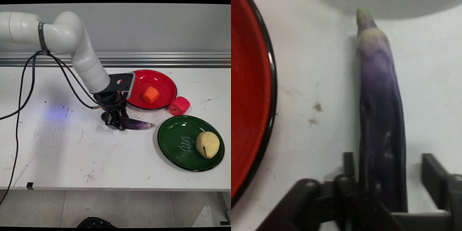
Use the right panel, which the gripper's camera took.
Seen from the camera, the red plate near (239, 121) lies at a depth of 209 millimeters.
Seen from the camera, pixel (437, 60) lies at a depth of 215 millimeters.
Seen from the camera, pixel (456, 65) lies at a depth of 214 millimeters.
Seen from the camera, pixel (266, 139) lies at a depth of 186 millimeters.
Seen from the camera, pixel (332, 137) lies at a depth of 210 millimeters.
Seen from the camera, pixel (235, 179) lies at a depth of 198 millimeters.
